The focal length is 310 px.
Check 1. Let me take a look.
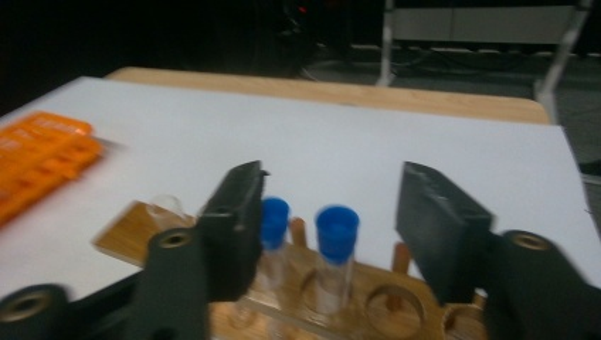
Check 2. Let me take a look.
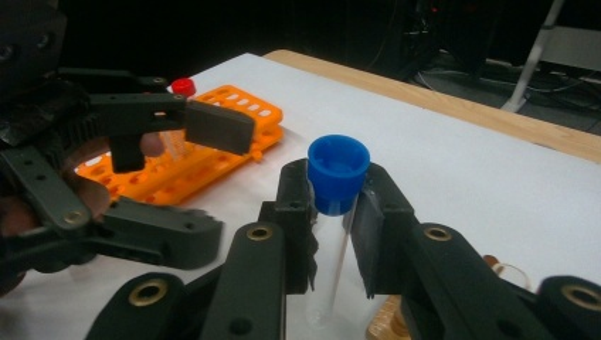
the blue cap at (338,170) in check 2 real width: 13 millimeters
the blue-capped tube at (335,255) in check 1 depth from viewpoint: 115 millimeters
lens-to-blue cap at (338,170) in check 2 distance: 74 millimeters
